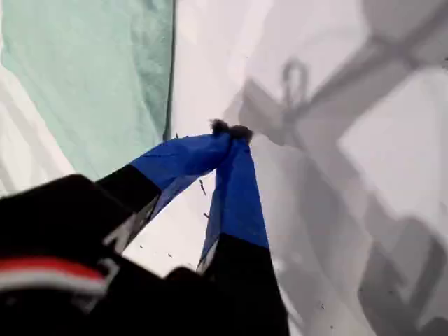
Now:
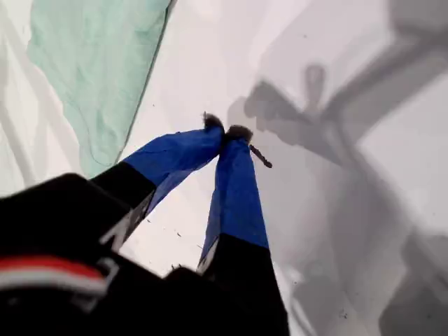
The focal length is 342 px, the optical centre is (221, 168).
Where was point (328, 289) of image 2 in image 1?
[306, 274]
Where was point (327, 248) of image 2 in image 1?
[299, 234]
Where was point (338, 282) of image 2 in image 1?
[313, 265]
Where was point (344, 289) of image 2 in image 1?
[319, 271]
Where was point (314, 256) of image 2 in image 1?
[289, 244]
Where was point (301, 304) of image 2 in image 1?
[286, 295]
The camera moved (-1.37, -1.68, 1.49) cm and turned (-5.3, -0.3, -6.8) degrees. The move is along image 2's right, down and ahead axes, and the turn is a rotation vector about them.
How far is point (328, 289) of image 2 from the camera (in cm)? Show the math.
Same point in image 1: (306, 274)
Lens distortion: small
With the camera's turn undone = (306, 274) rotated by (5.3, 0.3, 6.8) degrees = (295, 249)
Shift in y = 249 - 289 = -40 px
Pixels from centre = 249 - 168 = 81 px
Depth = (focal length * move down - pixels from centre * move ahead) / shift = (342 * (-1.68) - 81 * 1.49) / (-40) = (-574.56 - 120.69) / (-40) = -695.25 / (-40) = 17.4 cm
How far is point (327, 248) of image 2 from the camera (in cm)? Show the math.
Same point in image 1: (299, 234)
Lens distortion: small
With the camera's turn undone = (299, 234) rotated by (5.3, 0.3, 6.8) degrees = (293, 211)
Shift in y = 211 - 248 = -37 px
Pixels from centre = 211 - 168 = 43 px
Depth = (focal length * move down - pixels from centre * move ahead) / shift = (342 * (-1.68) - 43 * 1.49) / (-37) = (-574.56 - 64.07) / (-37) = -638.63 / (-37) = 17.3 cm
